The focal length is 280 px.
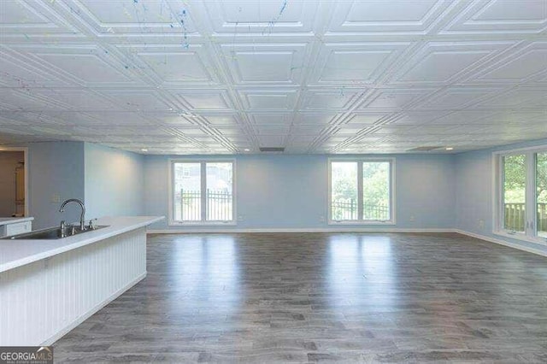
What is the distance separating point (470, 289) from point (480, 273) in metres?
0.95

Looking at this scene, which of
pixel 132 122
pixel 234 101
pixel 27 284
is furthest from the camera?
pixel 132 122

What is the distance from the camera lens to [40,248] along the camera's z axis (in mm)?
2166

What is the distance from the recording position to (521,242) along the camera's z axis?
6043 millimetres

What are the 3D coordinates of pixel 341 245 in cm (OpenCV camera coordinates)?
(155, 145, 646)

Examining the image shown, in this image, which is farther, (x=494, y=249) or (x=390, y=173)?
(x=390, y=173)

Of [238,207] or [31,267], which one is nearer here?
[31,267]

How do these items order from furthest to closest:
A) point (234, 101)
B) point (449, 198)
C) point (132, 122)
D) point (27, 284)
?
point (449, 198)
point (132, 122)
point (234, 101)
point (27, 284)

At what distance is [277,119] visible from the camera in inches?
149

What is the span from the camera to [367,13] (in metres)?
1.51

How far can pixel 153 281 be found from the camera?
162 inches

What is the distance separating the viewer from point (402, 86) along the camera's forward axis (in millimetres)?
2555

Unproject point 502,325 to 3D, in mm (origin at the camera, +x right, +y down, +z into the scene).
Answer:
(2262, 1419, 2791)

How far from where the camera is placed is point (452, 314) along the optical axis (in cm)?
302

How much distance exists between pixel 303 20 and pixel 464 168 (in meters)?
7.97

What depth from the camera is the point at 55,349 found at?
2412 millimetres

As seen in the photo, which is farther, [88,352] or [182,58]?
[88,352]

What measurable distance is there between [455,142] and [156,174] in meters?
7.61

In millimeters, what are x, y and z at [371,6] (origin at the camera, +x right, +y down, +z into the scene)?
(504, -904, 1457)

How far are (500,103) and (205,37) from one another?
3.21 m

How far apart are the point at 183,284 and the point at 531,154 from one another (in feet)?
23.3

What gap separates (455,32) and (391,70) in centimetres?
54

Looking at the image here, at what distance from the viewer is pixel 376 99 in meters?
2.93
